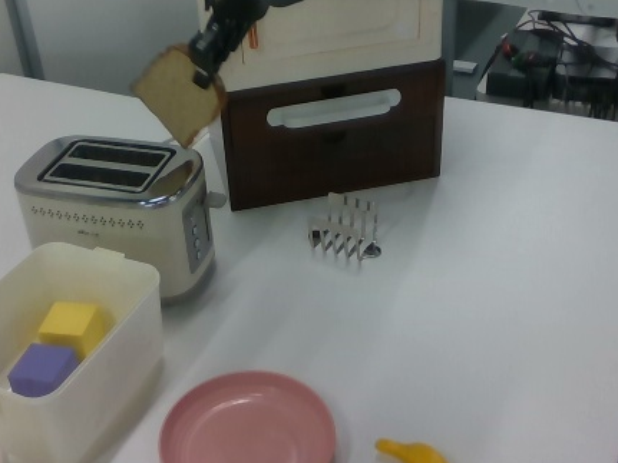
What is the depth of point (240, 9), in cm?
97.0
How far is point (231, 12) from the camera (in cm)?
97.5
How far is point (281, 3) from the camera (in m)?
0.815
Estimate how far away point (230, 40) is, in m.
1.018
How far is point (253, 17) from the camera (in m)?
0.984
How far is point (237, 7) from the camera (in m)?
0.970
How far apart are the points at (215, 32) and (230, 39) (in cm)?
2.8
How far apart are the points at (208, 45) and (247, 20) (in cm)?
5.3
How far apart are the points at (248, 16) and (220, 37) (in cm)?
4.4
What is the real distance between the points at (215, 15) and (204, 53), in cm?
4.5
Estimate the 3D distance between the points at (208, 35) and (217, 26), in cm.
1.4
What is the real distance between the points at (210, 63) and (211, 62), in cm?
0.3
